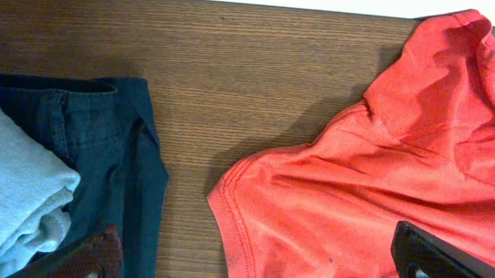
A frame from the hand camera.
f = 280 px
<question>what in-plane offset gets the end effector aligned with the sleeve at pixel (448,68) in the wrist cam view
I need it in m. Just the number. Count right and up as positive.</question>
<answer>(0.173, 0.017)</answer>
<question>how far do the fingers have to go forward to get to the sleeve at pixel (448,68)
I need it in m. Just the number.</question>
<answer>0.185</answer>
